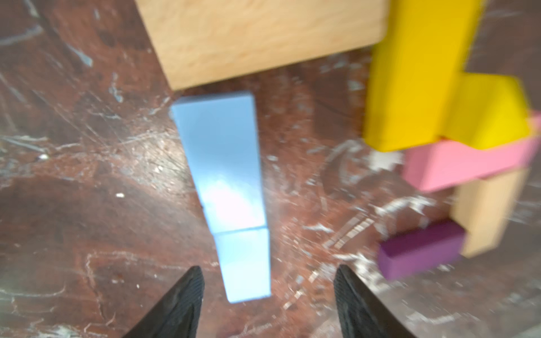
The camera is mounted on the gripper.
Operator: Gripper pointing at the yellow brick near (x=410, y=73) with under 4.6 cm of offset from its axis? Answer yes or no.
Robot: No.
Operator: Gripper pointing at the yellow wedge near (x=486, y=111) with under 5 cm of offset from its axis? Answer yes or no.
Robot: No.
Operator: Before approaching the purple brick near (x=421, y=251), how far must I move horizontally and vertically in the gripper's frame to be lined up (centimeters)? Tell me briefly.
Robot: Shift 11.0 cm to the right and 2.4 cm down.
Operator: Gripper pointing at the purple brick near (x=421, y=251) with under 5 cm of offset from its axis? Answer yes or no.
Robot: No.
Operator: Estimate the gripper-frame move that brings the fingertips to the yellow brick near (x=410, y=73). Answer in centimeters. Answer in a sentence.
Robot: You'd move 5.5 cm to the right, 8.5 cm up and 1.9 cm forward.
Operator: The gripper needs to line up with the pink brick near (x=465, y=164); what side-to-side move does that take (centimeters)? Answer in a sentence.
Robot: The arm's lateral step to align the jaws with the pink brick near (x=465, y=164) is 10.4 cm to the right.
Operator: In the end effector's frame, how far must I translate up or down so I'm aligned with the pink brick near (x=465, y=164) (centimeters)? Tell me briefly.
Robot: Move 4.5 cm up.
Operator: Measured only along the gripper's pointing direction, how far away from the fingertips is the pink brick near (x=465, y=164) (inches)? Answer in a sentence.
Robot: The along-axis distance from the fingertips to the pink brick near (x=465, y=164) works out to 1.1 in.
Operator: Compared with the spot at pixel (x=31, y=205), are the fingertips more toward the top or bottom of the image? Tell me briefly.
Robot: The fingertips are closer to the bottom edge than the spot at pixel (x=31, y=205).
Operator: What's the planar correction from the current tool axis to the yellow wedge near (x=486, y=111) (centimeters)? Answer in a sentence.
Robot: It's 8.3 cm to the right and 7.3 cm up in the gripper's frame.
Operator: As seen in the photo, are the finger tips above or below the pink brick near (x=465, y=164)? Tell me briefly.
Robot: In the photo, the finger tips are below the pink brick near (x=465, y=164).
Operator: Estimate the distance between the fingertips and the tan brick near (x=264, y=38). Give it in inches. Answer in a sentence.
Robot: Measured from the fingertips, the tan brick near (x=264, y=38) is 3.8 in away.
